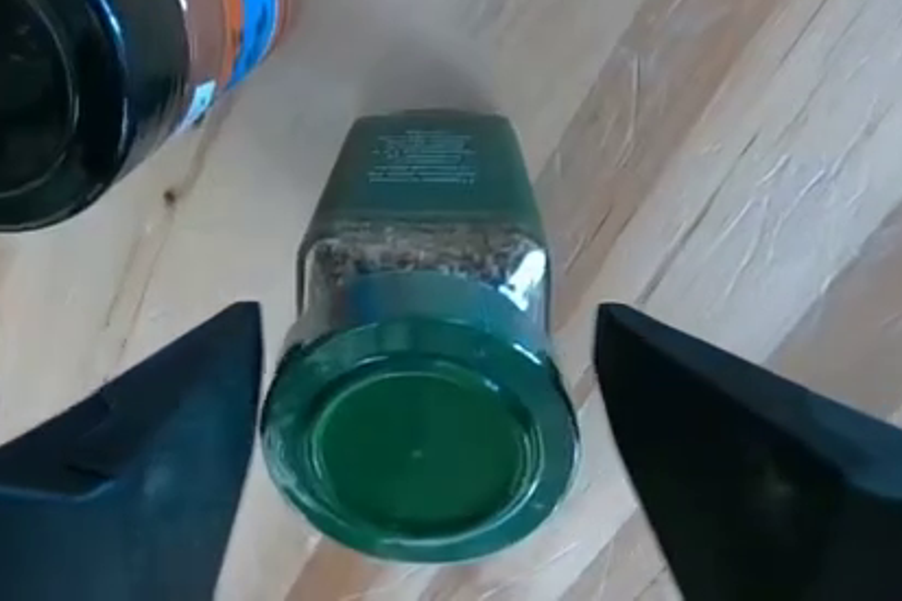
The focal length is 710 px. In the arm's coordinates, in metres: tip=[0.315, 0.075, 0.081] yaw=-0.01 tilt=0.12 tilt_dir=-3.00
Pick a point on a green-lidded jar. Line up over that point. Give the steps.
Green-lidded jar: pixel (420, 422)
Spot straight below the gripper: (434, 330)
Offset right in the image: about -0.001 m
Offset up in the image: about -0.003 m
Image right, in the arm's axes = (cos(yaw), sin(yaw)) = (cos(-0.01), sin(-0.01)) = (1.000, -0.010)
Image up, in the arm's axes = (-sin(yaw), cos(yaw)) = (0.010, 1.000)
Move = offset right * image right + offset up * image up = -0.001 * (1.000, -0.010) + (-0.003) * (0.010, 1.000) = (-0.001, -0.003) m
Target = tip + move = (0.315, 0.075) + (-0.001, -0.003) = (0.314, 0.072) m
Distance to move = sqrt((-0.001)^2 + (-0.003)^2) = 0.003 m
Lined up already (within 0.02 m)? 0.003 < 0.02, so yes
